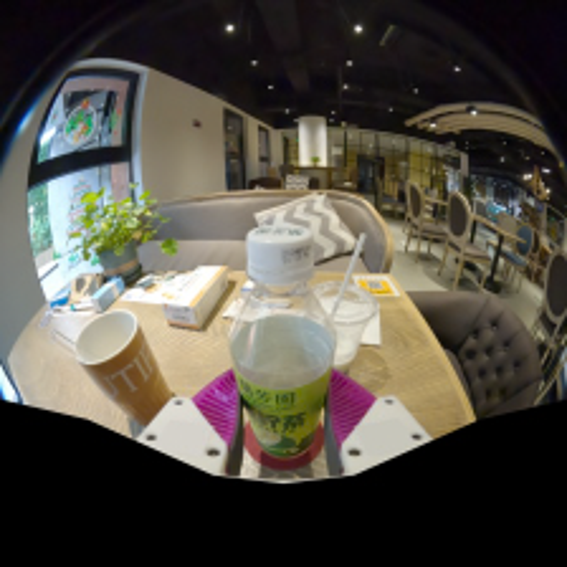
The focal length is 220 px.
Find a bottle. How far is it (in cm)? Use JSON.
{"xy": [282, 340], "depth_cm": 8.8}
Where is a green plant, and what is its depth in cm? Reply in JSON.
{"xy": [112, 226], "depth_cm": 42.7}
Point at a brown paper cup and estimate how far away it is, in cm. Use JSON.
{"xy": [110, 345], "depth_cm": 19.3}
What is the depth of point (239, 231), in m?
1.45
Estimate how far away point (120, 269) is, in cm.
49.4
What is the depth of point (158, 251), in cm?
131.9
